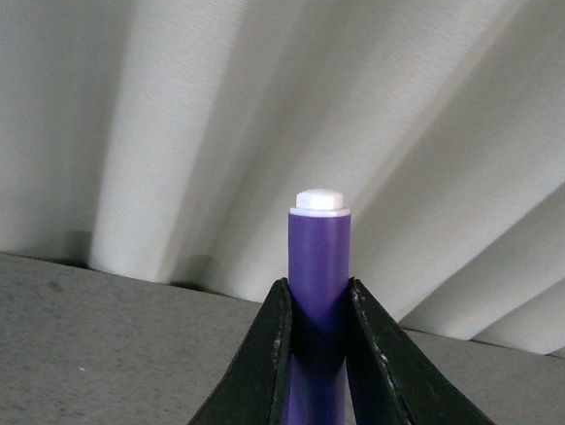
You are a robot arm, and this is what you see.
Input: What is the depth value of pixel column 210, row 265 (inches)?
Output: The depth is 18.3in.
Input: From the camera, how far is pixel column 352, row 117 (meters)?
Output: Maybe 0.302m.
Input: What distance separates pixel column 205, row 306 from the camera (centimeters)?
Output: Somewhere near 41.9cm.
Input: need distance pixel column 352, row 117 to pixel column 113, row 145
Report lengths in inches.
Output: Around 7.7in, point to point.
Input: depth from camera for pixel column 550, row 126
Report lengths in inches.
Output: Its depth is about 12.6in.
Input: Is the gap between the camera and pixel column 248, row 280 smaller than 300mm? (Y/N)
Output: N
